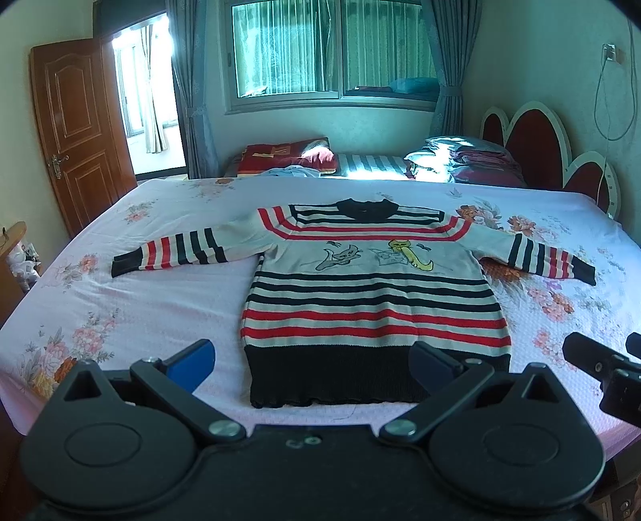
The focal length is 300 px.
**Estimate the camera's range to the wooden door. Measure in m. Answer "none" if you can't see it.**
1.69

**Is the camera more than 1 m away from the bed located at (120,297)? Write 1 for yes and 0 for no. Answer "none" if you can't see it.**
0

**Any small striped sweater in view? Write 1 for yes and 0 for no.**
1

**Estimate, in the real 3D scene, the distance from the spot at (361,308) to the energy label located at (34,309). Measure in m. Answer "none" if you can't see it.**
none

**Find a red headboard and give the pixel. Answer "none" if you can't see it.**
(537,148)

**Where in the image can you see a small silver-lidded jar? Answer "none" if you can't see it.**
none

